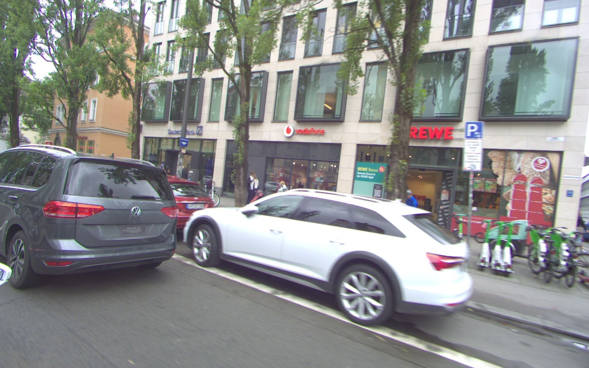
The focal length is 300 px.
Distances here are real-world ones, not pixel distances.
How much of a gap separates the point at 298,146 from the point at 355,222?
1495 cm

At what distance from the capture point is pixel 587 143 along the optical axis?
11.9 meters

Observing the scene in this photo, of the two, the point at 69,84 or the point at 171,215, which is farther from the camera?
the point at 69,84

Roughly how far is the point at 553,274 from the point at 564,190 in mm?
8003

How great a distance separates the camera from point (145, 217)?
3563mm

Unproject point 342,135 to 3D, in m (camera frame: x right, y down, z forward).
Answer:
(2.64, -3.08, 16.97)

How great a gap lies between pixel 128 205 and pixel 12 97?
38.6 metres

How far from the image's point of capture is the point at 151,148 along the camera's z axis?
26883mm

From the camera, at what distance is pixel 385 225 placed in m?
3.81

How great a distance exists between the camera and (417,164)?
1513cm

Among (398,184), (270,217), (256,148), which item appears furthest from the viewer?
(256,148)

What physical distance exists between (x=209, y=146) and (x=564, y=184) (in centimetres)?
2113

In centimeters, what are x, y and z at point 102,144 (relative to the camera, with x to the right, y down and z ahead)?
(-2109, -502, 3306)

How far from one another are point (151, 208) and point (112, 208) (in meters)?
0.46

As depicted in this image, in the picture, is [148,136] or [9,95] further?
[9,95]

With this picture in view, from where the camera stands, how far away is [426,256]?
3433 millimetres

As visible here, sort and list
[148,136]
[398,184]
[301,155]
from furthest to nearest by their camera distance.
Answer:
1. [148,136]
2. [301,155]
3. [398,184]

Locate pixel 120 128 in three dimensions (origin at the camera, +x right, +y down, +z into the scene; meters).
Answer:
(-19.86, -6.98, 34.24)

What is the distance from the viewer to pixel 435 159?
14.7 meters

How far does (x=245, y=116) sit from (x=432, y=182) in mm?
20275

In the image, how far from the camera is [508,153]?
13214 mm

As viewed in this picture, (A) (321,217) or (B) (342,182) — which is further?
(B) (342,182)

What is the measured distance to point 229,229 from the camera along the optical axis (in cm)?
494
